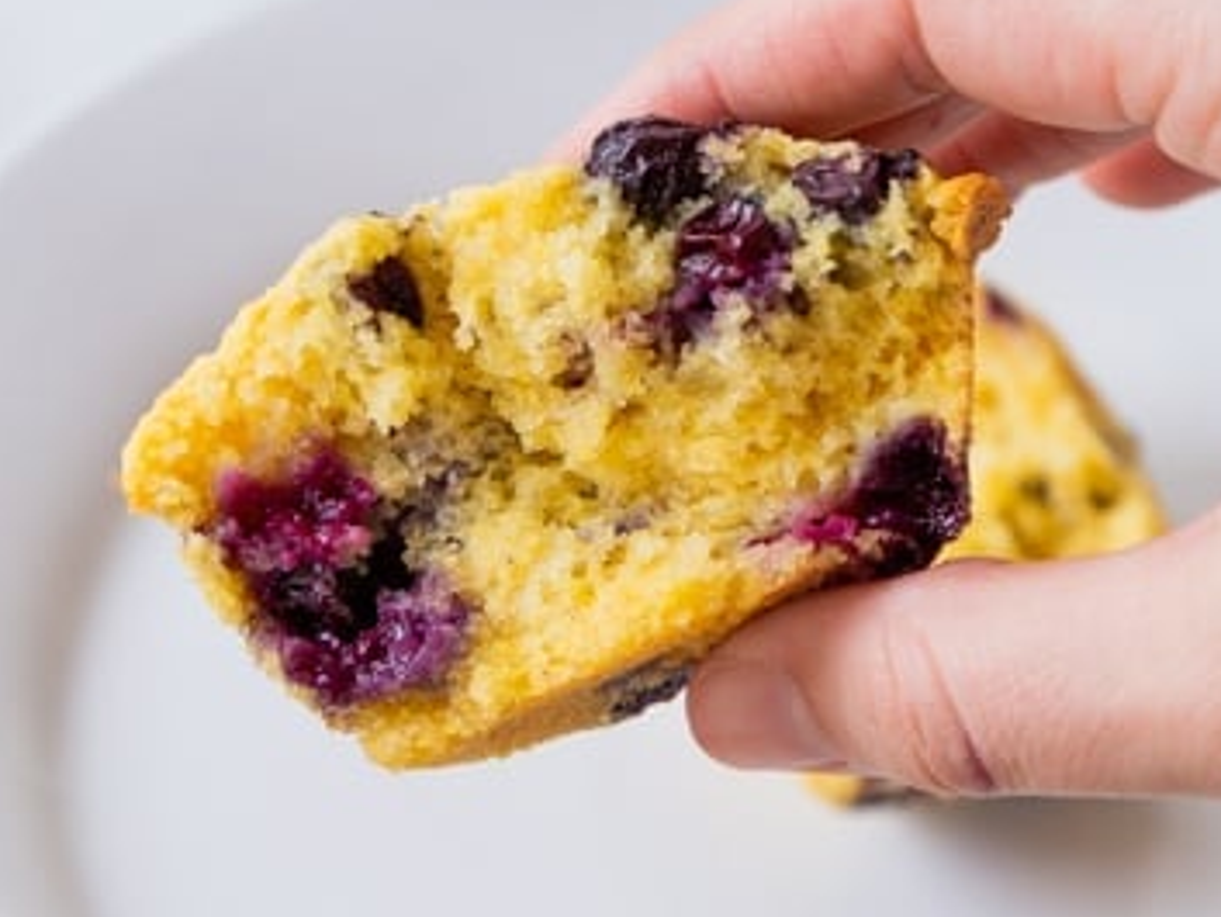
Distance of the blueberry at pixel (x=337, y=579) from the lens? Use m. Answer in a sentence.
The distance between the lens and the blueberry at pixel (x=337, y=579) is 0.416 m.
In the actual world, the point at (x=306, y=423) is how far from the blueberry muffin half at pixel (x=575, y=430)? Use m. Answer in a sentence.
The 3D distance between the point at (x=306, y=423) and the blueberry muffin half at pixel (x=575, y=430) comes to 0.021 m.
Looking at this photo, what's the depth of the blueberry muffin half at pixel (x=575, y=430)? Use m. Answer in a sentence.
The blueberry muffin half at pixel (x=575, y=430) is at a depth of 0.416 m.
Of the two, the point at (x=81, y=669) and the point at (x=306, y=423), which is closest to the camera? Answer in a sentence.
Between the point at (x=81, y=669) and the point at (x=306, y=423), the lens is nearest to the point at (x=306, y=423).
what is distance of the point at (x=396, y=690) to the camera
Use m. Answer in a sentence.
The z-distance from the camera to the point at (x=396, y=690) is 0.414 m.
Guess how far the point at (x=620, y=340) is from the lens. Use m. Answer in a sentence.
From the lens, the point at (x=620, y=340) is about 0.412 m away.
